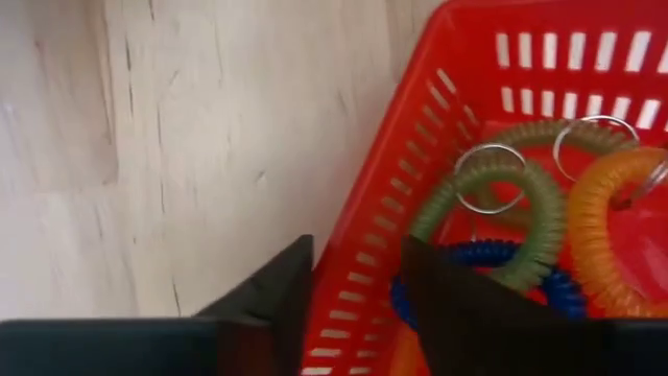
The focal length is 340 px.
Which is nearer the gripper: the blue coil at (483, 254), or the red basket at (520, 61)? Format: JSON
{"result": "blue coil"}
